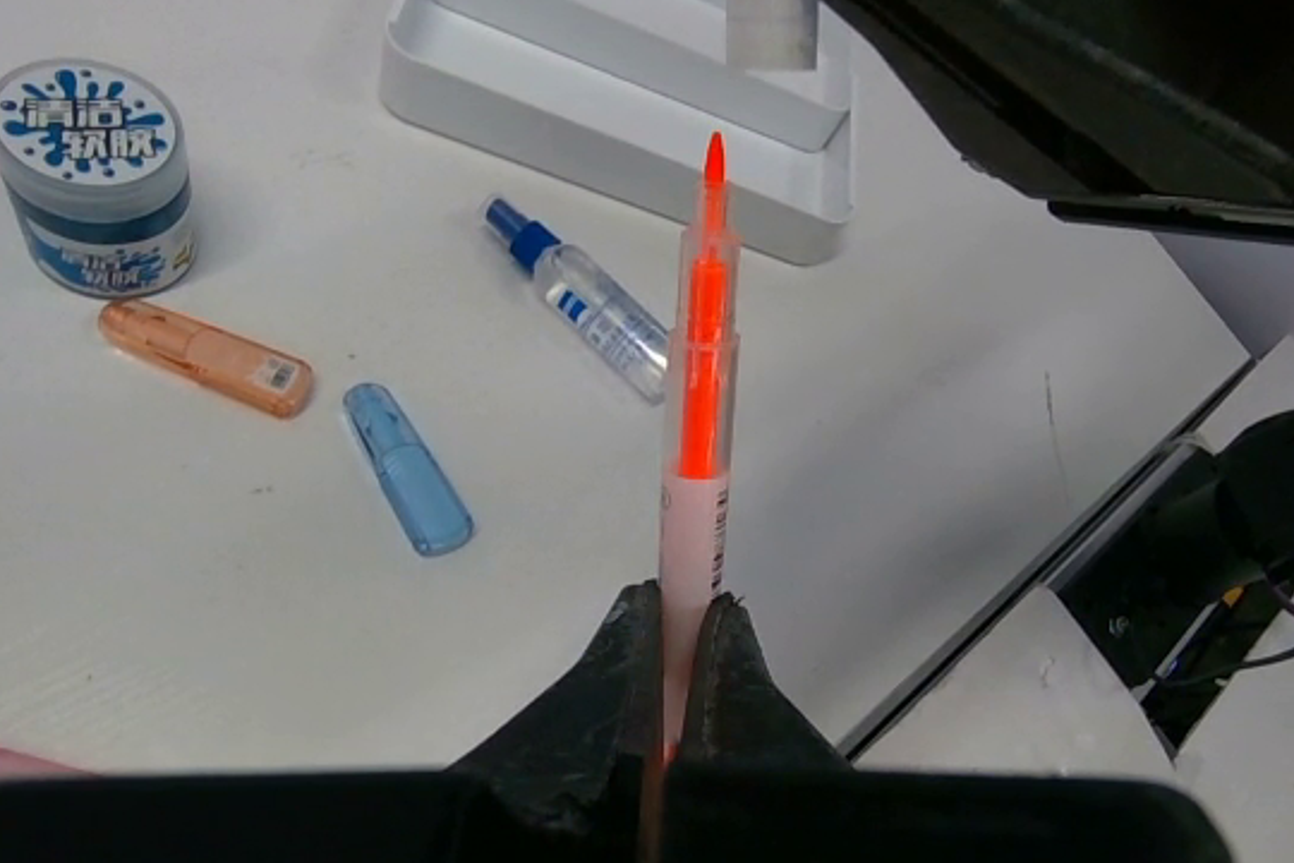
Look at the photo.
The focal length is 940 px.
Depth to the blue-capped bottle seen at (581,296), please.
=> around 46.9 centimetres
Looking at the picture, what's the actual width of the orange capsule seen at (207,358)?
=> around 2.6 centimetres
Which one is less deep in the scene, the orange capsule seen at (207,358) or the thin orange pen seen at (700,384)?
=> the thin orange pen
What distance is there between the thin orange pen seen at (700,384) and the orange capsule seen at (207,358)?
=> around 34.7 centimetres
